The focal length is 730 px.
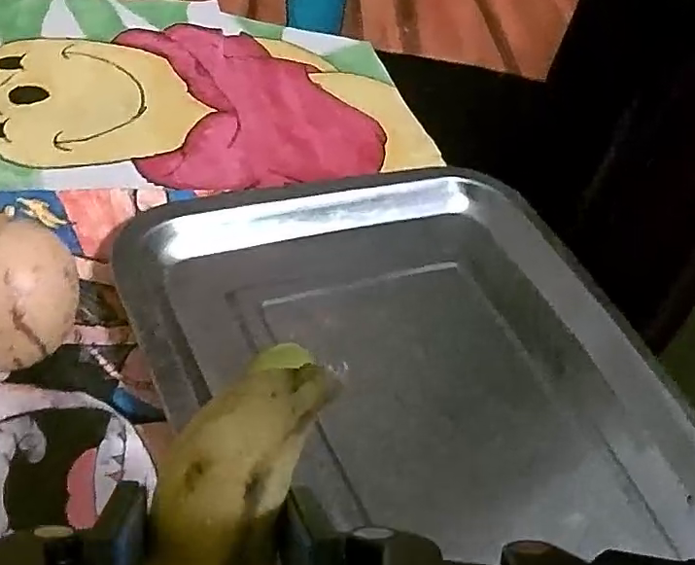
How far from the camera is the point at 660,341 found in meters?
0.87

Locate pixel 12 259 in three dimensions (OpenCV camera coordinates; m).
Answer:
(-0.106, -0.008, 0.212)

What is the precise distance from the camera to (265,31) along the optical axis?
510 mm

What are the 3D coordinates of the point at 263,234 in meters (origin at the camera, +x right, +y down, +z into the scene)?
(-0.036, -0.021, 0.312)

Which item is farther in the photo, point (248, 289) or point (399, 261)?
point (399, 261)

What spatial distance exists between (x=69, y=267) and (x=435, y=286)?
6.28 inches

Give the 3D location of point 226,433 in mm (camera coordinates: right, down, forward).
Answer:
(-22, 28, 133)

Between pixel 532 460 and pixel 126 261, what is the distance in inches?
6.82

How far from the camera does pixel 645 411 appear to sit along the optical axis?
0.29 meters

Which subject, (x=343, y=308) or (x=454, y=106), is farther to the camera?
(x=454, y=106)

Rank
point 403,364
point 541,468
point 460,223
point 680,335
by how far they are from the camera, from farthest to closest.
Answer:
point 680,335, point 460,223, point 403,364, point 541,468

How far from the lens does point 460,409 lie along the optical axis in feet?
0.89

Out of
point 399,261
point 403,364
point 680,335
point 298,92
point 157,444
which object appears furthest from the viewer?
point 680,335

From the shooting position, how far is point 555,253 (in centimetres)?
34.4

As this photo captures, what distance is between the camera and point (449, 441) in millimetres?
261

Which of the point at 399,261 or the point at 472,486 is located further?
the point at 399,261

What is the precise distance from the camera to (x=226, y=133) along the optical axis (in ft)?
1.28

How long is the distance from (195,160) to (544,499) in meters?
0.23

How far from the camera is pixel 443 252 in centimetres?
33.8

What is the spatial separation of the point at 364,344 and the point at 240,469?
0.519ft

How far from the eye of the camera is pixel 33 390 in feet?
0.76

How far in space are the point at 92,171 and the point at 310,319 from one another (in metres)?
0.14

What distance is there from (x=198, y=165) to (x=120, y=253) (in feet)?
0.33
